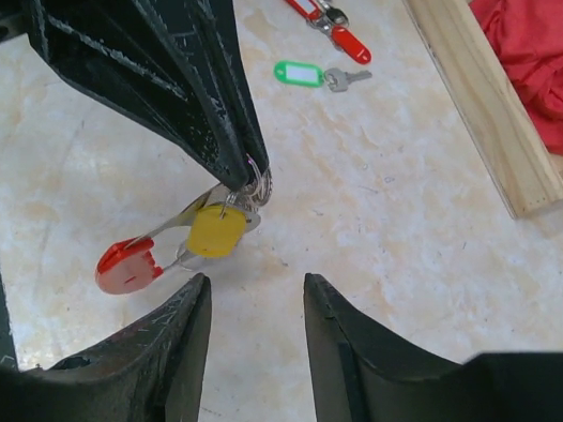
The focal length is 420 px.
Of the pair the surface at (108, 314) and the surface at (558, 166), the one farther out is the surface at (558, 166).
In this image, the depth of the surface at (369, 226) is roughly 14.1 inches.
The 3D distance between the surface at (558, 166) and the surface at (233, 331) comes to 15.3 inches.
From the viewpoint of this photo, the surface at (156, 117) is 5.8 inches away.
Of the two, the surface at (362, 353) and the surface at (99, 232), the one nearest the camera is the surface at (362, 353).
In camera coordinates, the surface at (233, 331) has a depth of 11.5 inches.
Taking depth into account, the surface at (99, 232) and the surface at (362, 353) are 10.0 inches apart.
